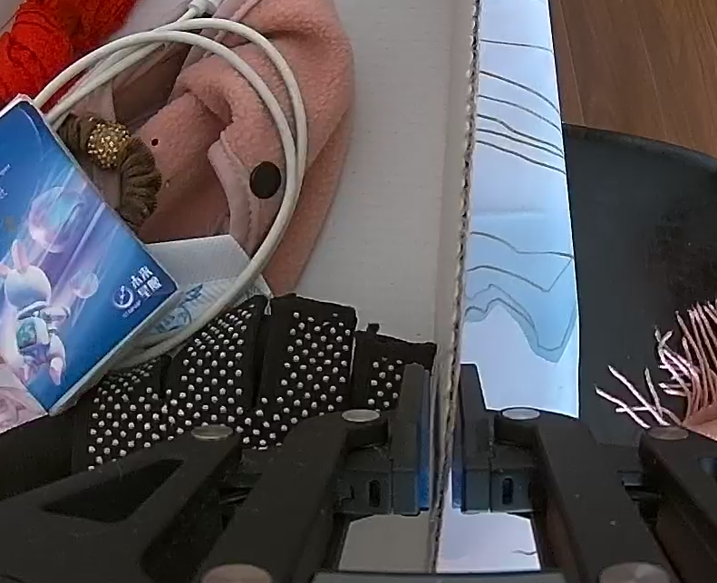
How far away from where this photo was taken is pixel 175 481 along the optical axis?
76 millimetres

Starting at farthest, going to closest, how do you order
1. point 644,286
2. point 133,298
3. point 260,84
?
point 644,286, point 260,84, point 133,298

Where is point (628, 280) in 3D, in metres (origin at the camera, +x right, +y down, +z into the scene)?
(0.216, -0.006, 0.513)

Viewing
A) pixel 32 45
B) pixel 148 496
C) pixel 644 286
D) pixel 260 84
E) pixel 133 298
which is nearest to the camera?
pixel 148 496

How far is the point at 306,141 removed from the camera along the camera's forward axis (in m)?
0.207

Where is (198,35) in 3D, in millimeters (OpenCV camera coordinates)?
(-51, -78, 197)

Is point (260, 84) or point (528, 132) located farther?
point (528, 132)

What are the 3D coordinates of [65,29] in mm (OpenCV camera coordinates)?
(-118, -99, 235)

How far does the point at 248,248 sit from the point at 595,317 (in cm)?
36.9

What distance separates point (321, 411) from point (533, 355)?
76mm

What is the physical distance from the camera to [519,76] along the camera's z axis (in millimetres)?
242

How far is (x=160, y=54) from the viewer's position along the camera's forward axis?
0.211 m

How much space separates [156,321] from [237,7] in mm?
105

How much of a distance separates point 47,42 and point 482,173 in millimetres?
171

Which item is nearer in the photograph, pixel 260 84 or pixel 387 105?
pixel 260 84

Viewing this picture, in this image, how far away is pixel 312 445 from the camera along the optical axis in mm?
88

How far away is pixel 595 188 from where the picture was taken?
53.6cm

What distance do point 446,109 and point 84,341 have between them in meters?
0.151

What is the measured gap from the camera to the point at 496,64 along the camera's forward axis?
244 millimetres

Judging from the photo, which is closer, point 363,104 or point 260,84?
point 260,84

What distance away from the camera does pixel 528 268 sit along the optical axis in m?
0.223

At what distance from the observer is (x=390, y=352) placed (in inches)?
7.42

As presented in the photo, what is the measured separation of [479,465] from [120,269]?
11.5cm
